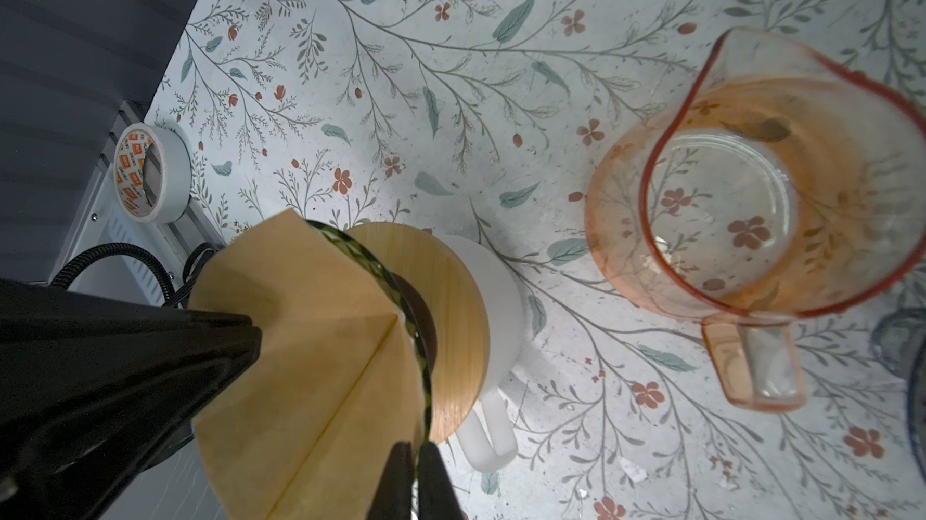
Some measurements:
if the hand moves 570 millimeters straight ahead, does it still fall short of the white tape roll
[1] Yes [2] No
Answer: [2] No
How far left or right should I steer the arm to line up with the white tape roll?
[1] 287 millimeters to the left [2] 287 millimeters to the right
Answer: [1] 287 millimeters to the left
